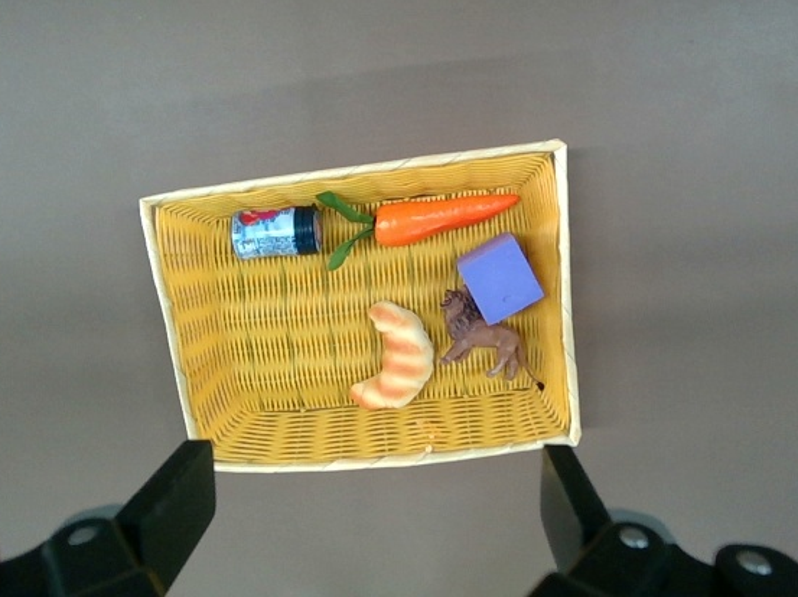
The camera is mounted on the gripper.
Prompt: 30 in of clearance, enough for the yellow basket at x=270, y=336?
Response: Yes.

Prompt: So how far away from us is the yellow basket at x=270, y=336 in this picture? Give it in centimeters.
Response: Roughly 59.4 cm.

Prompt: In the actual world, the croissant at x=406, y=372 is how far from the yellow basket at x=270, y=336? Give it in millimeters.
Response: Roughly 153 mm.

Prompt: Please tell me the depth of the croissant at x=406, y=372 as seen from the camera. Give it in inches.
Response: Roughly 22.0 in.

